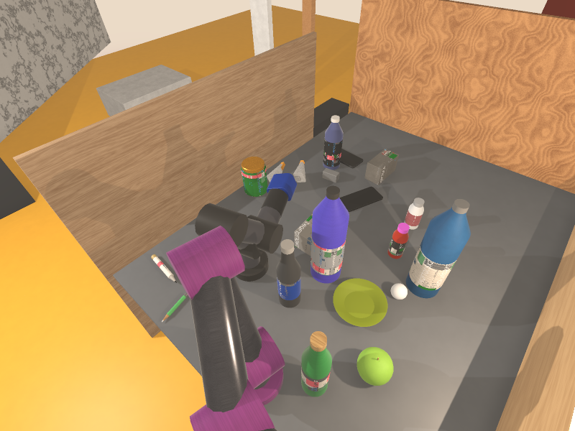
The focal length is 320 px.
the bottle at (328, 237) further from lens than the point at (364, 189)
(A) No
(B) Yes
(A)
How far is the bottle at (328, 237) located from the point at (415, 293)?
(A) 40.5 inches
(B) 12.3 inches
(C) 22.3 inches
(B)
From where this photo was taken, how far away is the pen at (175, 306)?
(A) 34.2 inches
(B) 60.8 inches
(A)
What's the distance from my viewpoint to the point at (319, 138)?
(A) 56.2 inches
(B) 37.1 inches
(A)
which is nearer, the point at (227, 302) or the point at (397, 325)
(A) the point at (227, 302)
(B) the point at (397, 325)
(A)
